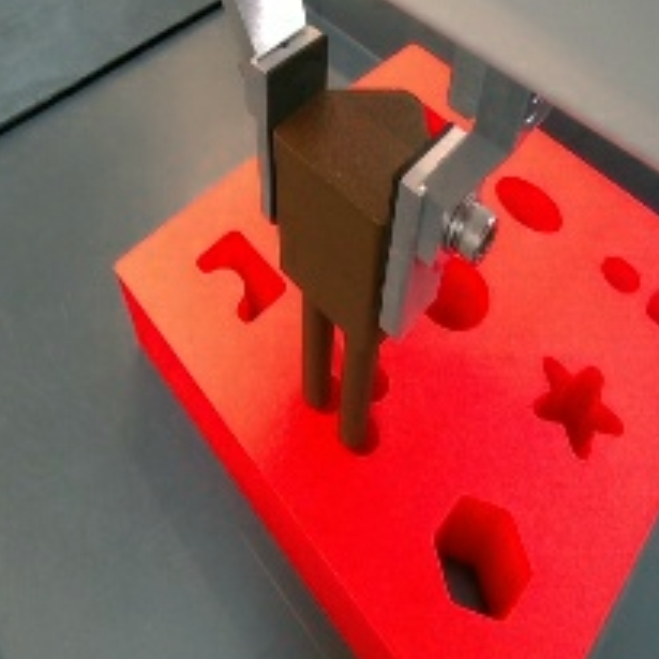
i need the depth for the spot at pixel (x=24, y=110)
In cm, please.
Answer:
36.2 cm.
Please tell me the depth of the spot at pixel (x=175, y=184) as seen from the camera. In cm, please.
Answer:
34.2 cm.
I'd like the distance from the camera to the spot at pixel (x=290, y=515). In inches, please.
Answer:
7.5 in.
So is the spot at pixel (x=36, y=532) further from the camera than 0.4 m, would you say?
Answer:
No.
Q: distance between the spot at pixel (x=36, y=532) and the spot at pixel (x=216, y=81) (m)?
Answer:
0.280 m.
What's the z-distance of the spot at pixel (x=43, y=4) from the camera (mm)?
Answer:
368 mm.
